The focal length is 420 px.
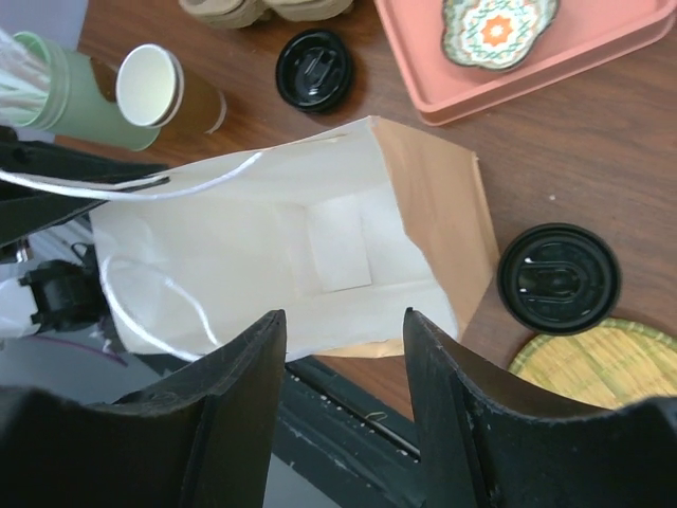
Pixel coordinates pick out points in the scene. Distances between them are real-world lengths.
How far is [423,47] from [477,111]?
8.8 centimetres

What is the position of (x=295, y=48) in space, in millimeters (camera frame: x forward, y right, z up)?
(467, -58, 240)

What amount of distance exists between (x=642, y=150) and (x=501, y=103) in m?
0.134

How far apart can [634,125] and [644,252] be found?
116mm

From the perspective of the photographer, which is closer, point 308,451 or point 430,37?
point 430,37

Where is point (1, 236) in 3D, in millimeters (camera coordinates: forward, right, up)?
(189, -158, 11)

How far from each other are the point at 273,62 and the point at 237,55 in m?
0.057

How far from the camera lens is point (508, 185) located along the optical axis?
420 millimetres

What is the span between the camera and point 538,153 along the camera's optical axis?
1.334 feet

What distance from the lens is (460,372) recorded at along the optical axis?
0.084 meters

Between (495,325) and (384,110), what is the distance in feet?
0.863

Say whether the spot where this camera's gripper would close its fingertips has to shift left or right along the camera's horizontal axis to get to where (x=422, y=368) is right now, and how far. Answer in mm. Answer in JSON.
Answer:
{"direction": "right", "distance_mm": 21}

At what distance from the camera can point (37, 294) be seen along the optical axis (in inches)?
19.19

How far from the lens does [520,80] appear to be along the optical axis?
0.382 metres

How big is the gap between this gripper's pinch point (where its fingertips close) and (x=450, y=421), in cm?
7.4

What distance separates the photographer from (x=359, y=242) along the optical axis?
476 mm

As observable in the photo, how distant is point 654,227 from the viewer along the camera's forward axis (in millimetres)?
374

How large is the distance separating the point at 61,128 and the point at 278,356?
1.722 ft

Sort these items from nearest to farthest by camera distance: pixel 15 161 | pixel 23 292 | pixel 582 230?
pixel 15 161 < pixel 582 230 < pixel 23 292

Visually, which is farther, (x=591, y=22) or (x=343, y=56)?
(x=343, y=56)

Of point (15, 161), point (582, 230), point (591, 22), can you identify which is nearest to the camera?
point (15, 161)

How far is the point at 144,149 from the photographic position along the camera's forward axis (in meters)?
0.609

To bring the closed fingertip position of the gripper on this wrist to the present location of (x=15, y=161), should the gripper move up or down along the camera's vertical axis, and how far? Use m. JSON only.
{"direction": "up", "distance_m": 0.065}

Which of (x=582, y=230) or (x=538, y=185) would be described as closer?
(x=582, y=230)

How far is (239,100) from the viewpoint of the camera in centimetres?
53.9

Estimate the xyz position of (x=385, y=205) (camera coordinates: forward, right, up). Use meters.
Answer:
(0.462, 0.043, 0.061)

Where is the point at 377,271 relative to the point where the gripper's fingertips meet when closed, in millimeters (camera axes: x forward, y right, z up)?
(320, 35, 6)
